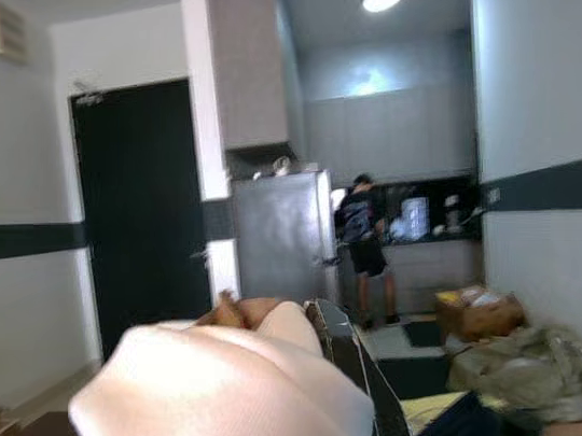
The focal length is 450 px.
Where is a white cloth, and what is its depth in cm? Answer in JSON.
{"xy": [204, 420], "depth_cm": 6.2}
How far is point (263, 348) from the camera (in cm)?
7.1
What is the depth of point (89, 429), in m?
0.063
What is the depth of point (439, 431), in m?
0.666
